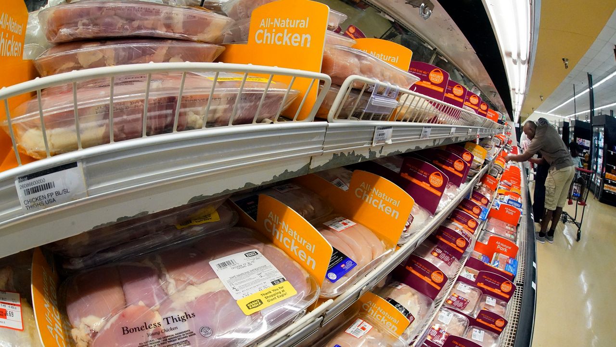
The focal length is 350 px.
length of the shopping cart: 0.9 metres
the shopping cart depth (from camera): 4.3 metres
